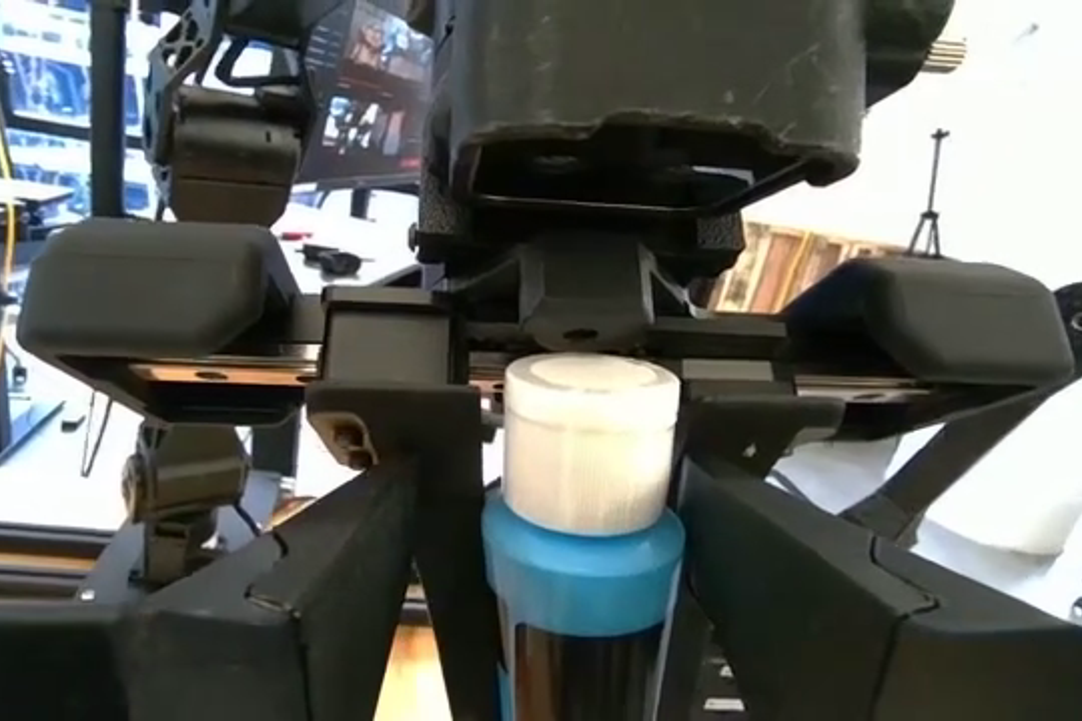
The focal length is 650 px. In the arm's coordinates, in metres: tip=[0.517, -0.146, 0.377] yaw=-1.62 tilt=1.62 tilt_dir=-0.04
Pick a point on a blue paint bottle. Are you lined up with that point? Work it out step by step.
Blue paint bottle: pixel (588, 571)
Where the gripper would land if lowered vertically: (546, 479)
Offset right in the image ≈ 0.004 m
Offset up in the image ≈ -0.024 m
Image right, in the arm's axes = (cos(yaw), sin(yaw)) = (cos(-1.62), sin(-1.62)) = (-0.049, -0.999)
Image up, in the arm's axes = (-sin(yaw), cos(yaw)) = (0.999, -0.049)
Move = offset right × image right + offset up × image up = 0.004 × (-0.049, -0.999) + (-0.024) × (0.999, -0.049) = (-0.024, -0.003) m
Target = tip + move = (0.517, -0.146) + (-0.024, -0.003) = (0.493, -0.149) m
Distance to move = √((-0.024)² + (-0.003)²) = 0.024 m
Lined up (within 0.02 m)? 0.024 ≥ 0.02, so no
